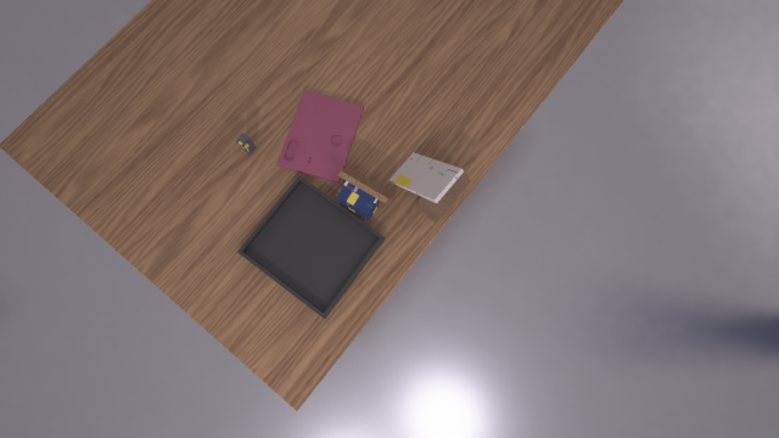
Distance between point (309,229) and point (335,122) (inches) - 9 inches
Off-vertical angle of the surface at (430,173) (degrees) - 46°
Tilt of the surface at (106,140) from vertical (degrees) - 90°
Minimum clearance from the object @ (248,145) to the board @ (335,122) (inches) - 2 inches
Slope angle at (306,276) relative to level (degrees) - 0°
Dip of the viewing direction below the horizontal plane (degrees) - 79°
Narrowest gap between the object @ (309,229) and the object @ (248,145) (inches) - 5 inches
